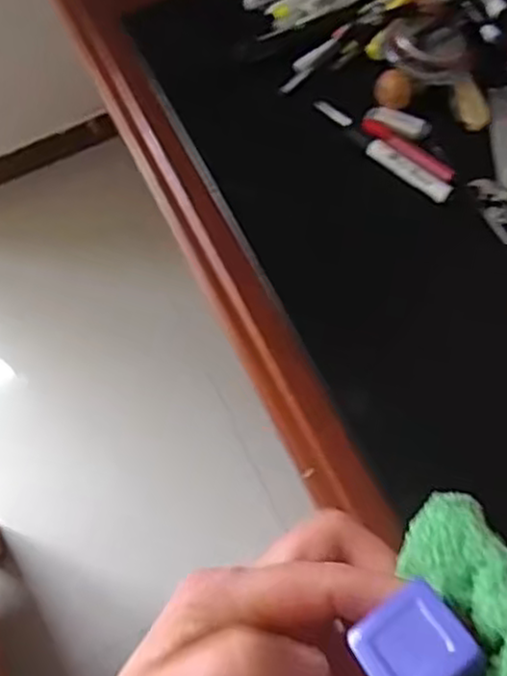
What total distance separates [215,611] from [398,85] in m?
0.59

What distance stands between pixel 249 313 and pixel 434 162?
22.4 cm

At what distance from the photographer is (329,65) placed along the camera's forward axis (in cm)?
74.2

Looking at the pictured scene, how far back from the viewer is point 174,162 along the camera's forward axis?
71.4cm

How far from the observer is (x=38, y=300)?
76.43 inches

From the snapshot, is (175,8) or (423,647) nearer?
(423,647)

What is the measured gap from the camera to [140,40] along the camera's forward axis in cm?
76.1

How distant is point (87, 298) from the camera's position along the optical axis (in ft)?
6.49

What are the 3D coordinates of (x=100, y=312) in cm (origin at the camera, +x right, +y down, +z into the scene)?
(-40.6, -6.9, 199.4)

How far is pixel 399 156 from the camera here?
68.3cm

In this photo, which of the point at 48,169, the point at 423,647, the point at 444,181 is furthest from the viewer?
the point at 48,169

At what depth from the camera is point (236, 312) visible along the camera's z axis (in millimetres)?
647

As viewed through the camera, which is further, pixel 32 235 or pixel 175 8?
pixel 32 235

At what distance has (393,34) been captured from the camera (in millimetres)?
735

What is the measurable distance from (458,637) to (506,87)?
65.1cm

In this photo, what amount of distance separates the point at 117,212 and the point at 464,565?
1.75 meters

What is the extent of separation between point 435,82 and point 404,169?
0.10m

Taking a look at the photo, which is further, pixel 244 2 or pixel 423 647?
pixel 244 2

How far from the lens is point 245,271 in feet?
2.17

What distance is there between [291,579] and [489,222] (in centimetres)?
49.9

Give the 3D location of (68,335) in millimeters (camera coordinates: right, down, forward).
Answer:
(-494, -8, 2010)

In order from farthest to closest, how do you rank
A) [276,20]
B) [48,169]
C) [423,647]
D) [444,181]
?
[48,169], [276,20], [444,181], [423,647]

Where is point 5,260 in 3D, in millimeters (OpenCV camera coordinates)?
(-610, -192, 1856)
